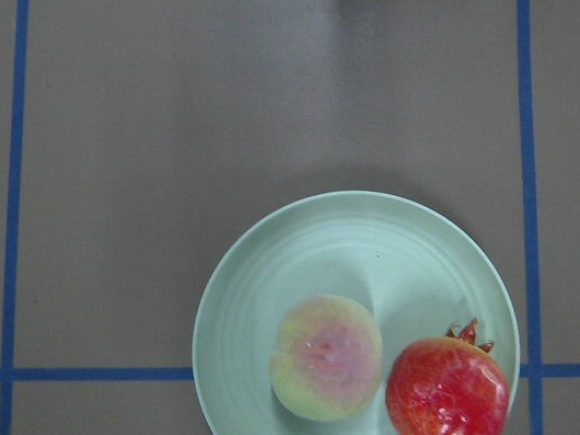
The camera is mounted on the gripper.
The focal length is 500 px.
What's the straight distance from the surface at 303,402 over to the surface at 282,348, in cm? About 3.5cm.
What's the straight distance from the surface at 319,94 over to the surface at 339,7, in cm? About 7.3cm.
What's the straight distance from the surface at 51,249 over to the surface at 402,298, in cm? About 27.7cm.
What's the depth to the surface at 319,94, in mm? Roughly 397mm from the viewpoint.
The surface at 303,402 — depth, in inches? I'd estimate 12.4in.
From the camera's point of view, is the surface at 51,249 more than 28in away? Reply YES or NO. NO
